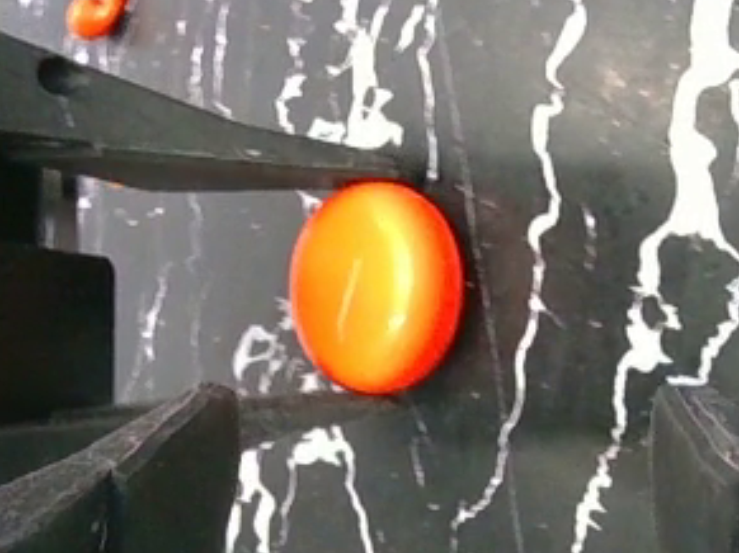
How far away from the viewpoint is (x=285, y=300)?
0.284 meters

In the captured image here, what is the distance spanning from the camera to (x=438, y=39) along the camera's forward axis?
23.9 cm

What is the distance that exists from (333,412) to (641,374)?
0.072 meters

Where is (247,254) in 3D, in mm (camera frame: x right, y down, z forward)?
(-35, -6, 298)

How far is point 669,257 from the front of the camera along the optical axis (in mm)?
190

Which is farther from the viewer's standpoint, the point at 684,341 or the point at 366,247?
the point at 366,247

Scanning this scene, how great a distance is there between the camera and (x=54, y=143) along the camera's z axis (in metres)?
0.208

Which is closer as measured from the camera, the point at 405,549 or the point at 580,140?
the point at 580,140

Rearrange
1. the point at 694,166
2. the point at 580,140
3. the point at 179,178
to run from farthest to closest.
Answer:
the point at 179,178
the point at 580,140
the point at 694,166

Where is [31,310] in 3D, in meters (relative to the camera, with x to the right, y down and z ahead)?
(-0.075, 0.008, 0.234)

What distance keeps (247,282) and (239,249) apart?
0.011 metres

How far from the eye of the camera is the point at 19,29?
420 millimetres

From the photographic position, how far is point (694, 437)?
0.115 meters

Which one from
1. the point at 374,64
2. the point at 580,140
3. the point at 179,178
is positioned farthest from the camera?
the point at 374,64

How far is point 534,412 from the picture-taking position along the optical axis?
0.708 ft

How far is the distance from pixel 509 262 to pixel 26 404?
11.2 centimetres

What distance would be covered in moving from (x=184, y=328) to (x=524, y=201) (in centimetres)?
14.4

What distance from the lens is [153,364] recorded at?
0.340 meters

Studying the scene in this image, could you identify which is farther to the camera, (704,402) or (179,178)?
(179,178)

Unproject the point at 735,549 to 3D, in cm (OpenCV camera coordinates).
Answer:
(3.7, 2.8, 9.8)

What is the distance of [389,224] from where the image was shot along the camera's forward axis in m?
0.221

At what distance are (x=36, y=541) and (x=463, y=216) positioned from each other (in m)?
0.157

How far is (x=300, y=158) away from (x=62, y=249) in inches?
2.94
